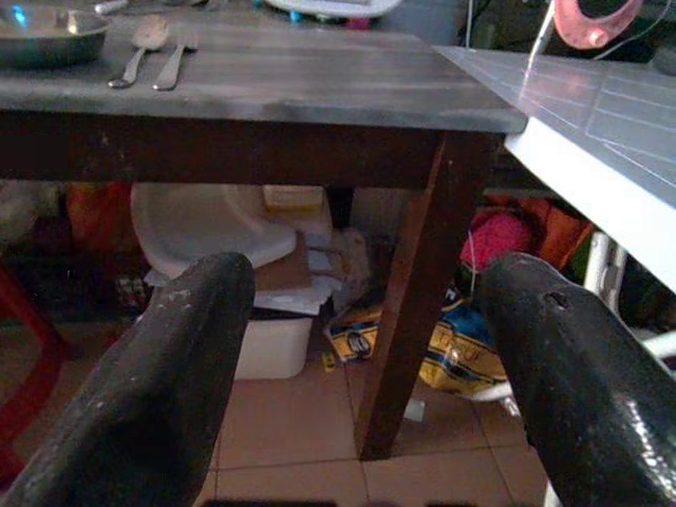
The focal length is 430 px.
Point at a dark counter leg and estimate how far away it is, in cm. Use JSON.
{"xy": [439, 213], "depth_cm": 47.8}
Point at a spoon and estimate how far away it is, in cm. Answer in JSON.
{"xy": [151, 36], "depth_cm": 47.6}
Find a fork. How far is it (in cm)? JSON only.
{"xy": [186, 42], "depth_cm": 49.7}
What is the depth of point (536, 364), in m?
0.076
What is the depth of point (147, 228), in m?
0.811
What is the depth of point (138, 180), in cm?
42.0
